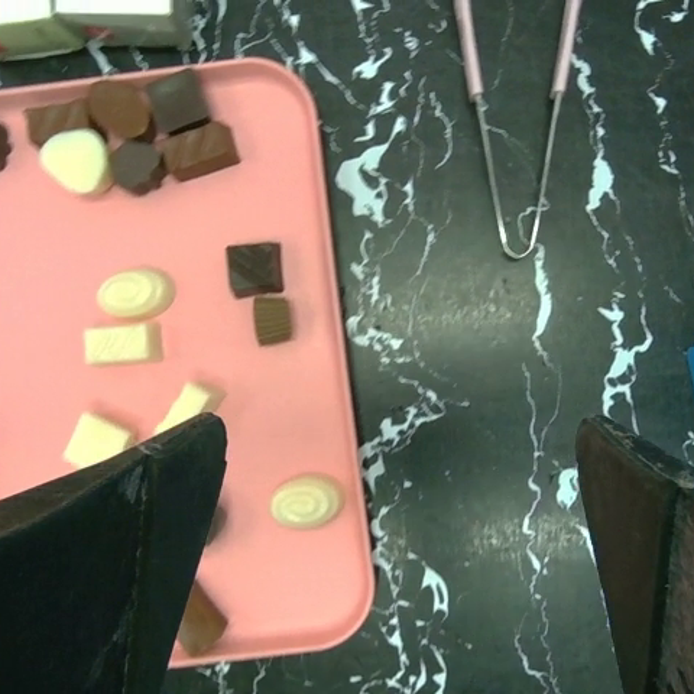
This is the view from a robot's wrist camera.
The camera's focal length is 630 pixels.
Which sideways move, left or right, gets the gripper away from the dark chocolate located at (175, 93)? right
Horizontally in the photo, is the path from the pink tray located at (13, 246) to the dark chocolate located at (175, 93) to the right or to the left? right
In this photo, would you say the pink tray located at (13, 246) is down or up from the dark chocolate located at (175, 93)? down
